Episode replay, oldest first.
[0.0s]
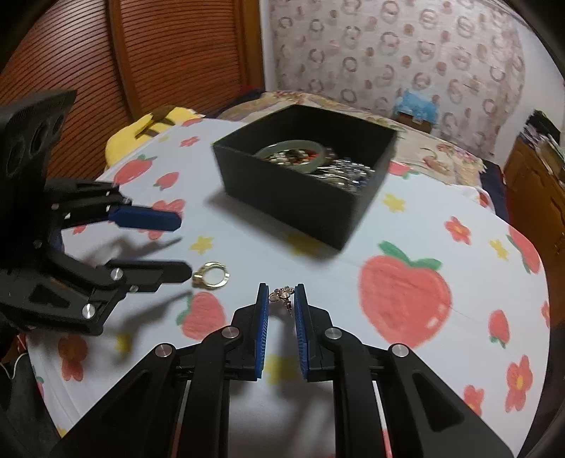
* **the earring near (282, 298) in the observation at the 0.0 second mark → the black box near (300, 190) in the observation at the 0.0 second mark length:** 0.070 m
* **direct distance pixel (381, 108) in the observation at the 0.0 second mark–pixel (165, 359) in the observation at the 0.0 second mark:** 2.119 m
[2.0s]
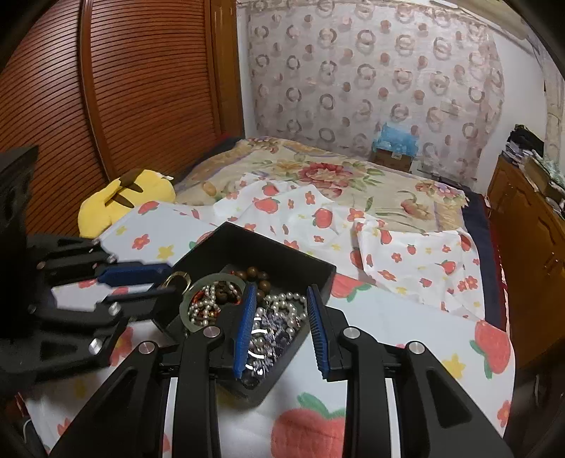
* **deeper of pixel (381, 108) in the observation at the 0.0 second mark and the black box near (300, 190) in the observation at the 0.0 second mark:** pixel (381, 108) in the observation at the 0.0 second mark
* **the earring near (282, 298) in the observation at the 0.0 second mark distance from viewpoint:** 0.130 m
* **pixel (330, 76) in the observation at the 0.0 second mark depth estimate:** 1.552 m
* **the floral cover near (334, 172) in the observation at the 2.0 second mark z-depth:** 1.039 m
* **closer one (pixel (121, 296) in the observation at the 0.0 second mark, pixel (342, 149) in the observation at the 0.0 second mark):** pixel (121, 296) in the observation at the 0.0 second mark
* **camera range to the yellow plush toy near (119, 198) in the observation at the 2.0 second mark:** 0.547 m
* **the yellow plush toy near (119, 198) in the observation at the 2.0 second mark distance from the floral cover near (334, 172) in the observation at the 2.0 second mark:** 0.951 m
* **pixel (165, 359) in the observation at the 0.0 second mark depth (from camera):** 0.060 m
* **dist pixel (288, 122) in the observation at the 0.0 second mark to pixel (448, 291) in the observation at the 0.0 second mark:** 0.236 m
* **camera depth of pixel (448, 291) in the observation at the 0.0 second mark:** 0.130 m
